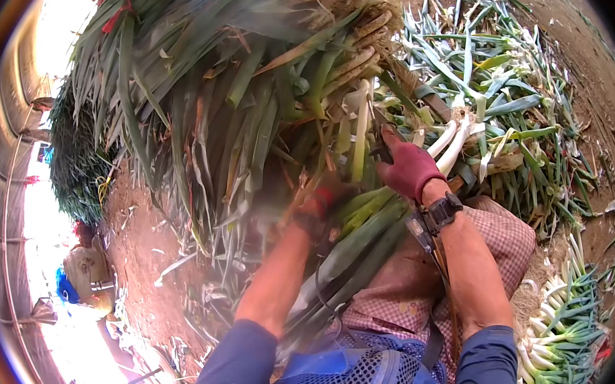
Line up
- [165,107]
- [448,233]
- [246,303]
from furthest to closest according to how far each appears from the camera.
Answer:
[165,107] → [246,303] → [448,233]

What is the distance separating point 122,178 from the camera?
1370mm

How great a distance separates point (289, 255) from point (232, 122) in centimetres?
30.1

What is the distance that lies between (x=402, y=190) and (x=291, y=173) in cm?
28.4

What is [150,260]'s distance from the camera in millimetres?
1154

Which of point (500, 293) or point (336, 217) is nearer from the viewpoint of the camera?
point (500, 293)

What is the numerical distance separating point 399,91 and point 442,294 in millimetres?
494

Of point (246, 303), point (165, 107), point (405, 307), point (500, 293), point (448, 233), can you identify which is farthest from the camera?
point (165, 107)

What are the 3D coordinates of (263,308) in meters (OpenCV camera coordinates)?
(-0.065, 0.167, 0.283)

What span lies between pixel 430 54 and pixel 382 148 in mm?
642

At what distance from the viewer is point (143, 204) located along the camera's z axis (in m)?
1.201

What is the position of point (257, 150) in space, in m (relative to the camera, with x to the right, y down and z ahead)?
(-0.102, -0.084, 0.437)

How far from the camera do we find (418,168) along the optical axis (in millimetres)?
295

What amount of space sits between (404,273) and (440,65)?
2.372 feet

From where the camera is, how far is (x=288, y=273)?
0.320m

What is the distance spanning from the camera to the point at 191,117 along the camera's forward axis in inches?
15.84

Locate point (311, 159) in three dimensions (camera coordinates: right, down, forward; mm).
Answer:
(10, -80, 542)

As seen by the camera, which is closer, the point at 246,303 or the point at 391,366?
the point at 391,366

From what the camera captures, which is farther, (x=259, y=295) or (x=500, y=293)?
(x=259, y=295)

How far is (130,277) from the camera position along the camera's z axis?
1248 millimetres

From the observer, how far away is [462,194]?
1.713 feet

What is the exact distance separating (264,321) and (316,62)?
0.513m

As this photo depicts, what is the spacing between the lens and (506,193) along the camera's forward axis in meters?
0.500
